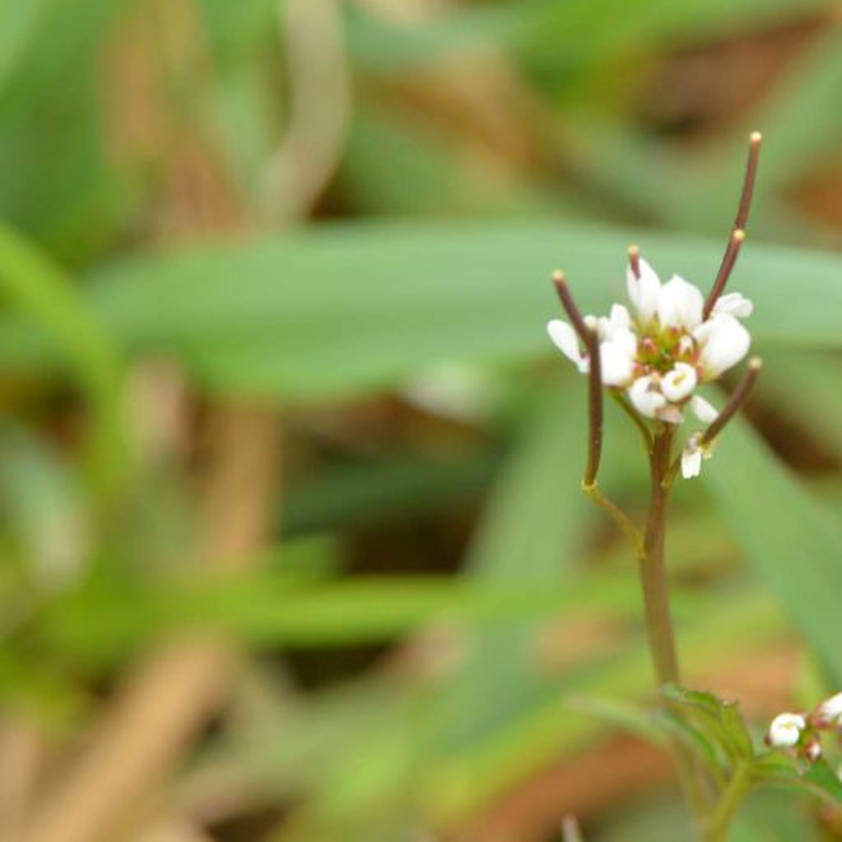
As the crow flies, the point at (x=550, y=474) to the plant stem seen at (x=661, y=602) is 8 cm.
Measured in 3D, the distance from the point at (x=235, y=454) to the white flower cluster seen at (x=663, y=349) is 10 cm.
In this image, the depth of the point at (x=153, y=298) is roughly 21 cm.
distance from the point at (x=153, y=298) to the point at (x=277, y=323) is roughly 1 cm
When the point at (x=550, y=474) and the white flower cluster seen at (x=663, y=349) are compared by distance to the camera, the closer is the white flower cluster seen at (x=663, y=349).
Measured from the camera, the farther of the plant stem seen at (x=661, y=602) and the point at (x=235, y=454) is the point at (x=235, y=454).
Looking through the camera, the point at (x=277, y=323) is about 20 cm away.
